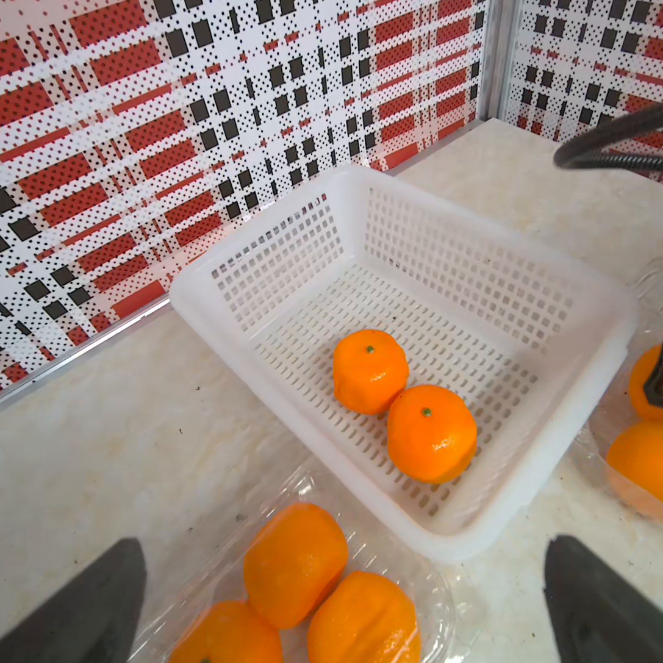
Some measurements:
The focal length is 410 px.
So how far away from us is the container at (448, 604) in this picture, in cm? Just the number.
30.4
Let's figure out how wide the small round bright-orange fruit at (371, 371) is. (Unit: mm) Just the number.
68
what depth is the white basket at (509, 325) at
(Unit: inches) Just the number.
16.6
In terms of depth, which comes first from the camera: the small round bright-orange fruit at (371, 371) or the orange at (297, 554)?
orange
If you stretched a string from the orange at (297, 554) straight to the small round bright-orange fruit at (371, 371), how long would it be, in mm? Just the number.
151
